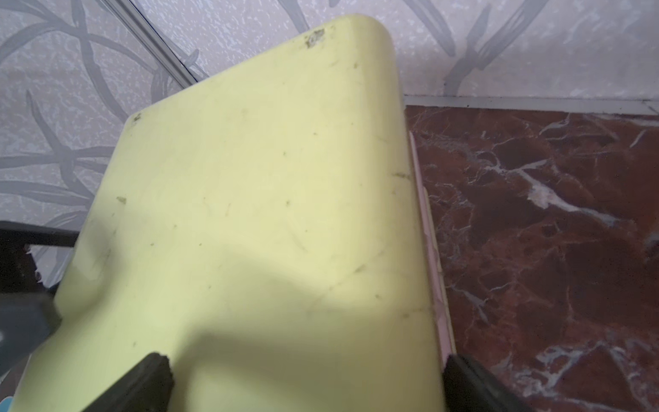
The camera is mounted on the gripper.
**Tell me if the point at (288,405) is farther away than the point at (39,140). Answer yes or no.**
no

**When you look at this photo, can you tell me which of the two, the point at (67,159) or the point at (547,197), is positioned farther away from the camera that took it?**
the point at (67,159)

**the camera and the point at (420,118) more than 18 centimetres apart? Answer yes or no.**
yes

